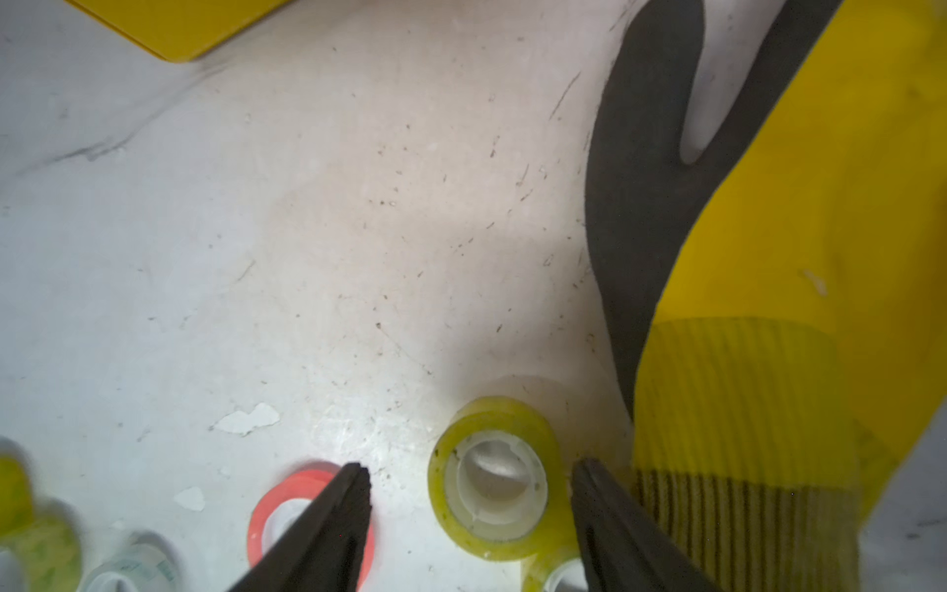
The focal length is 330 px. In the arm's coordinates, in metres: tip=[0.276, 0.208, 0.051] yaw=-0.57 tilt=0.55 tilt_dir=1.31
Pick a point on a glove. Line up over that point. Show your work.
Glove: pixel (820, 205)
Where the gripper would land: (481, 446)
Offset right in the picture ≈ 0.086 m
Offset up in the picture ≈ 0.069 m
Picture right, in the arm's axes = (cos(yaw), sin(yaw)) = (cos(-0.57), sin(-0.57)) = (0.842, -0.540)
Picture up, in the arm's axes = (-sin(yaw), cos(yaw)) = (0.540, 0.842)
Move = offset right * picture right + offset up * picture up = 0.086 * (0.842, -0.540) + 0.069 * (0.540, 0.842) = (0.110, 0.012) m
Goal = tip + move = (0.276, 0.208) + (0.110, 0.012) = (0.386, 0.220) m
Distance to move = sqrt(0.110^2 + 0.012^2) = 0.111 m
Lined up to begin with (within 0.02 m)? 0.111 >= 0.02, so no
